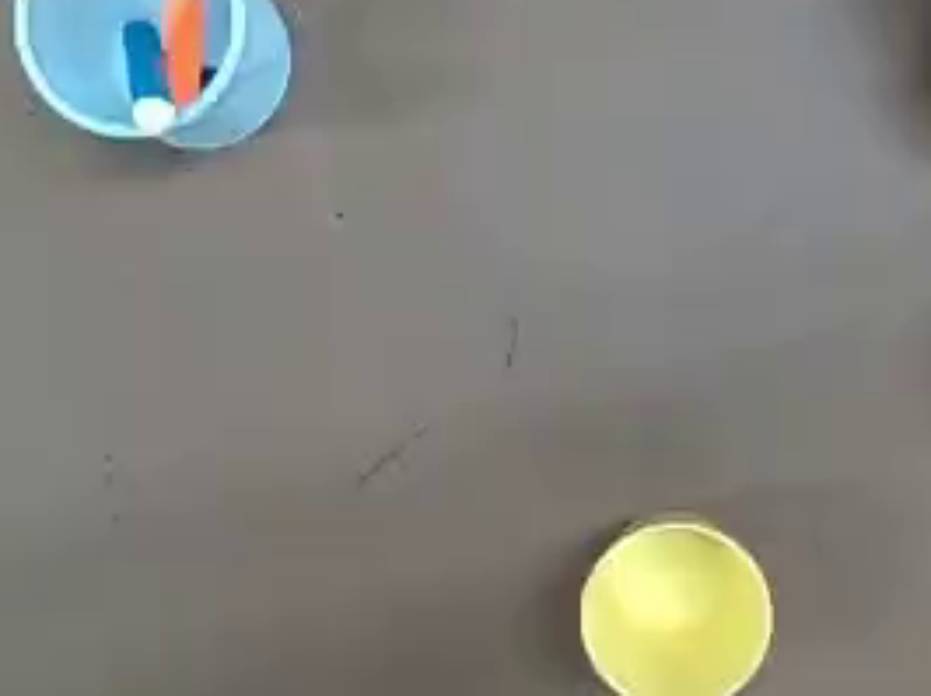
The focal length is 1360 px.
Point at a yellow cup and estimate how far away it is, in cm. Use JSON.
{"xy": [680, 613], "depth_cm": 58.0}
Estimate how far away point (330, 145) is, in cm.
61.7
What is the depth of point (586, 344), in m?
0.618
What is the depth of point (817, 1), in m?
0.612
